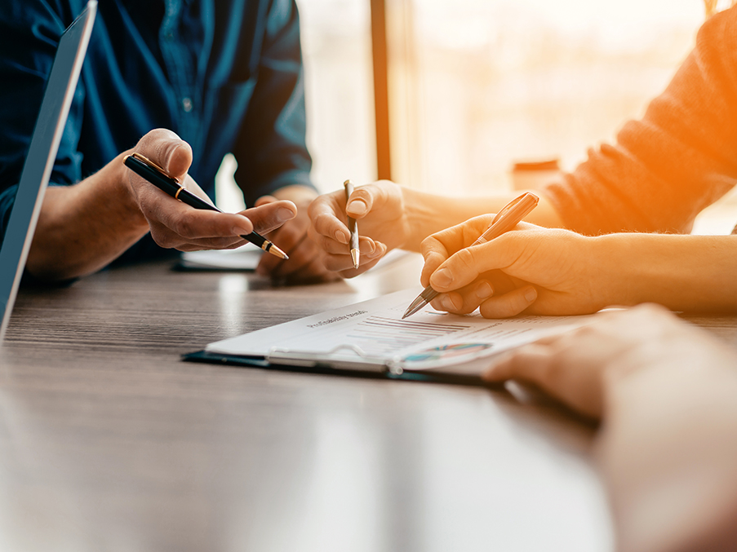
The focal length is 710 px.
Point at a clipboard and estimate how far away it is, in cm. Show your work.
Pixel: (384, 342)
Edge pixels: (183, 356), (578, 323)
Size in the image = √((578 − 183)² + (356 − 323)²) = 396 px
True size ≈ 24.4 cm
Depth = focal length × true size / size in the image = 710 × 24.4 / 396 = 43.7 cm
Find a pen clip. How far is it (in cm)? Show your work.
Pixel: (153, 165)
Edge pixels: (131, 153), (179, 183)
Size in the image = √((179 − 131)² + (183 − 153)²) = 57 px
True size ≈ 4.4 cm
Depth = focal length × true size / size in the image = 710 × 4.4 / 57 = 54.8 cm
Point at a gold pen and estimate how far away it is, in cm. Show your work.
Pixel: (488, 235)
Edge pixels: (403, 319), (535, 195)
Size in the image = √((535 − 403)² + (319 − 195)²) = 181 px
True size ≈ 14.1 cm
Depth = focal length × true size / size in the image = 710 × 14.1 / 181 = 55.3 cm
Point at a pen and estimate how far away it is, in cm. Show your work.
Pixel: (189, 196)
Edge pixels: (126, 156), (286, 258)
Size in the image = √((286 − 126)² + (258 − 156)²) = 190 px
True size ≈ 14.8 cm
Depth = focal length × true size / size in the image = 710 × 14.8 / 190 = 55.3 cm
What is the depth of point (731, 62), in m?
0.762
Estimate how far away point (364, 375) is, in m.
0.396
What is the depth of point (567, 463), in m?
0.305
